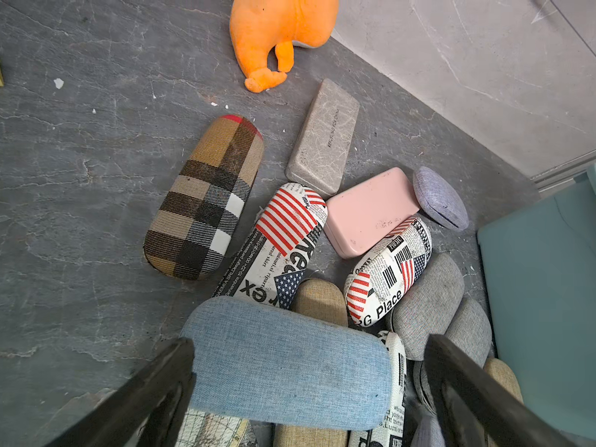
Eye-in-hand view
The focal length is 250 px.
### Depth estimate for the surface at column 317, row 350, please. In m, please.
0.173 m

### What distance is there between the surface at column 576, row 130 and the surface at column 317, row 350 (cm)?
82.8 cm

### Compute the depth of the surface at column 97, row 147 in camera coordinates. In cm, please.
22.6 cm

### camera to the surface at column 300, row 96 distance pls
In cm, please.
36.3 cm

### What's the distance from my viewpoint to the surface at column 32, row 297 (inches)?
7.1 in

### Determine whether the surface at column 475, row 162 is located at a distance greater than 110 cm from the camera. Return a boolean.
False

